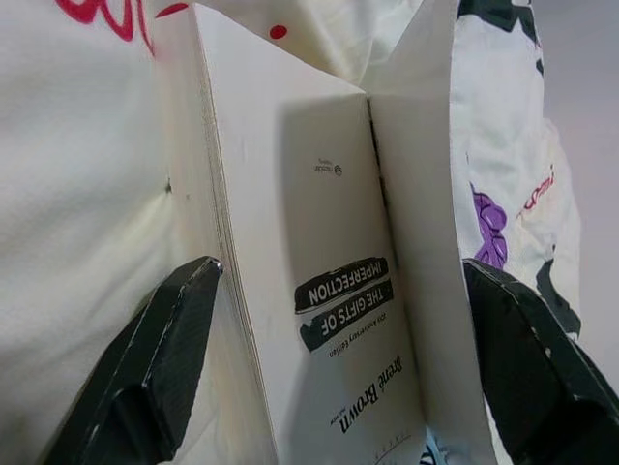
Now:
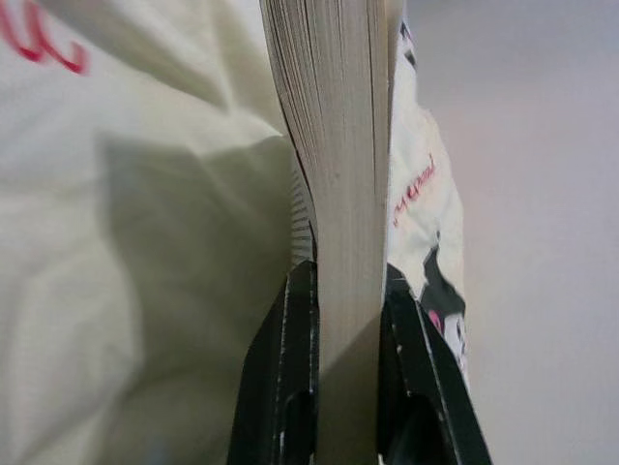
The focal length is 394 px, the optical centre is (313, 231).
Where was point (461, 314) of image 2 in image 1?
[573, 333]
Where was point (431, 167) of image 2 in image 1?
[551, 178]
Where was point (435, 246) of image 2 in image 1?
[550, 260]
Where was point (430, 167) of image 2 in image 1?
[551, 178]
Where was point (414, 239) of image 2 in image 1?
[528, 251]
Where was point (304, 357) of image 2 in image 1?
on the gripper
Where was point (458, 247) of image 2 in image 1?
[574, 264]
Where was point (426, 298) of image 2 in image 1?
hidden
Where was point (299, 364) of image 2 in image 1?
on the gripper
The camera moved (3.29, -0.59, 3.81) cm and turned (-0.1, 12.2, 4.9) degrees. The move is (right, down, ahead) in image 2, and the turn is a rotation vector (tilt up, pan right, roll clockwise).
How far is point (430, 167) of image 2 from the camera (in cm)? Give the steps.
Same point in image 1: (551, 178)
Lens distortion: small
With the camera's turn undone = (551, 178) rotated by (0.1, -12.2, -4.9) degrees = (444, 167)
Shift in x = 444 - 430 = 14 px
Pixels from centre = 444 - 313 = 131 px
Depth = (focal length * move right - pixels from centre * move ahead) / shift = (394 * 3.29 - 131 * 3.81) / 14 = (1296.26 - 499.11) / 14 = 797.15 / 14 = 56.9 cm
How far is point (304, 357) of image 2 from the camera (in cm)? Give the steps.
Same point in image 1: it moves with the camera, so can't triangulate
Estimated depth ~ 6.8 cm
